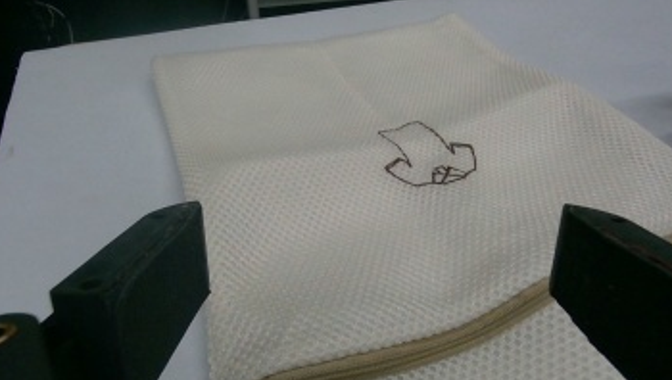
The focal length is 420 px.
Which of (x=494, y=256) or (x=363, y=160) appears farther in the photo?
(x=363, y=160)

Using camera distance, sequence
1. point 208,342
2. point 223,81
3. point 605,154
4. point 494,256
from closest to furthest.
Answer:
1. point 208,342
2. point 494,256
3. point 605,154
4. point 223,81

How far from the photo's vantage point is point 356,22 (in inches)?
17.42

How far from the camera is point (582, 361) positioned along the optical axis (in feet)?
0.57

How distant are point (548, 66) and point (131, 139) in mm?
351

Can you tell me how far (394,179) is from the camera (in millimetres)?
259

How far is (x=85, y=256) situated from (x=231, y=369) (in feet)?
0.37

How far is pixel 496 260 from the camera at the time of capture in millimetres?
211

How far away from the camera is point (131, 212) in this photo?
0.799 ft

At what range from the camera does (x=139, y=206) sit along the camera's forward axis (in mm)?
247

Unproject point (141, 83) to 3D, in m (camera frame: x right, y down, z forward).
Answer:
(-0.164, -0.089, 0.353)

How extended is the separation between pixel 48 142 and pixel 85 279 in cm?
28.6

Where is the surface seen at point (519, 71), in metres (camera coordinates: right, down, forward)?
(0.157, -0.101, 0.357)

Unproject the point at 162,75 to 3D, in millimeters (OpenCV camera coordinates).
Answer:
(-146, -96, 354)

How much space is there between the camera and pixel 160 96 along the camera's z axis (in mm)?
331

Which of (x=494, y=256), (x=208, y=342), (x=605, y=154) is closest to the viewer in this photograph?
(x=208, y=342)

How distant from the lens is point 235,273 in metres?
0.20

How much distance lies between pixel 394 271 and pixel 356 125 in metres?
0.13

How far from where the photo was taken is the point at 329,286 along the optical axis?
0.659ft

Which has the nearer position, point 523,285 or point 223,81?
point 523,285

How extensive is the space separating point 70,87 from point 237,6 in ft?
4.47

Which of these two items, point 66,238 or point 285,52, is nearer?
point 66,238

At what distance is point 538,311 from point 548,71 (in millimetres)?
252
